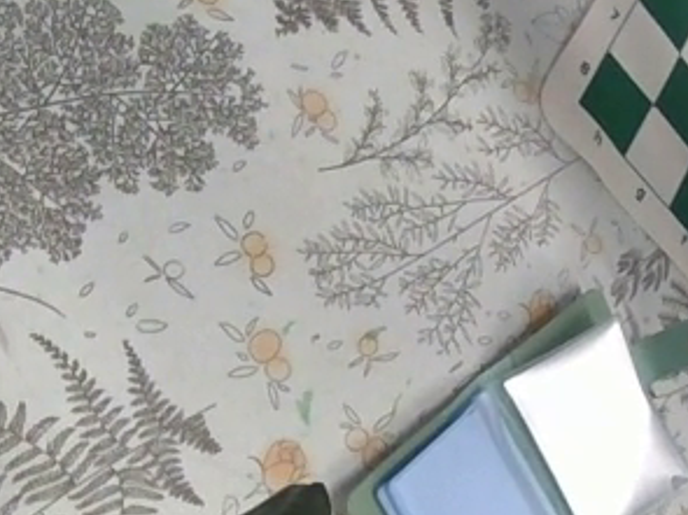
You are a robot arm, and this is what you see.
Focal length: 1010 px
How far back from the lens is pixel (493, 306) (mm)?

Around 430 mm

Which one is closer to the lens, pixel (306, 26) or pixel (647, 150), in this image?

Pixel (306, 26)

Checking: how far is pixel (593, 462) from my camera right now (mm)?

Around 424 mm

Are the camera and pixel (509, 1) separated by more than 200 mm? (Y/N)

Y

How far into the scene is pixel (553, 171), counting from the camera (mm)?

Around 455 mm

distance camera pixel (574, 243)
[mm]

Around 457 mm

What's the length of the vector from pixel (509, 1) to pixel (493, 306) (mm)?

Around 137 mm

